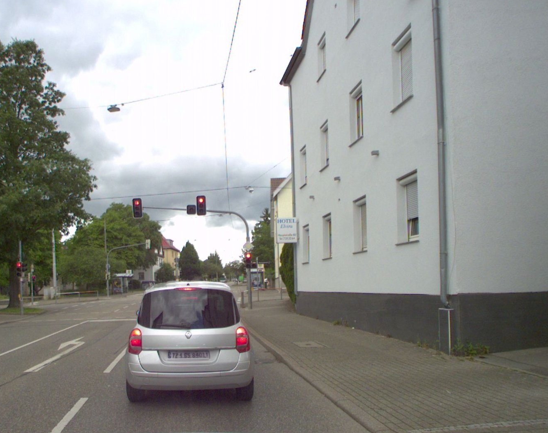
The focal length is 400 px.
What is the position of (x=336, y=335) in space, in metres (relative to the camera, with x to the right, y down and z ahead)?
(1.46, 2.89, 10.02)

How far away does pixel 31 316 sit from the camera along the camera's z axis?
18.7 meters

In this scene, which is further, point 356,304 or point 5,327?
point 5,327

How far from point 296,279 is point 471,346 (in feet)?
31.4

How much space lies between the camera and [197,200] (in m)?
21.4

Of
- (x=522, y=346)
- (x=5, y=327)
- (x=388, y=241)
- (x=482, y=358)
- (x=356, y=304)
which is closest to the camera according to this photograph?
(x=482, y=358)

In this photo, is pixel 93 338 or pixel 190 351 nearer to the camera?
pixel 190 351

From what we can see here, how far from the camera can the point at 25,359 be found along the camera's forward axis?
7.19 m

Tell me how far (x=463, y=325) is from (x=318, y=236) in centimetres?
722

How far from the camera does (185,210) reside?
21519 millimetres

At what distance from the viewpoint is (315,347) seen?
27.8ft

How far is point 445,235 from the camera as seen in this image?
26.3 feet

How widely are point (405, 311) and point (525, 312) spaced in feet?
6.64

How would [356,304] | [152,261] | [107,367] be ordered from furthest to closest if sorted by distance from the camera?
[152,261], [356,304], [107,367]

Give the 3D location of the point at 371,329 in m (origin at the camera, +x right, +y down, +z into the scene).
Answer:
(2.36, 2.84, 10.51)

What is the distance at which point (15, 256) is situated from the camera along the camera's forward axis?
2350cm

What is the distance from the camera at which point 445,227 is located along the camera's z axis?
8.03 meters

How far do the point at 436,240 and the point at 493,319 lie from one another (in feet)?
5.40

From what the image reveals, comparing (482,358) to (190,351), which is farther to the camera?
(482,358)

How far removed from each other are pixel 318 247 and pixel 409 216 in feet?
16.9

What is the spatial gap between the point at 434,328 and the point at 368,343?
1331 millimetres

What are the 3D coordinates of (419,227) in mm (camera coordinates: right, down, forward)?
(2761, 274, 8875)

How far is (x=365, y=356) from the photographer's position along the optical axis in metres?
7.43
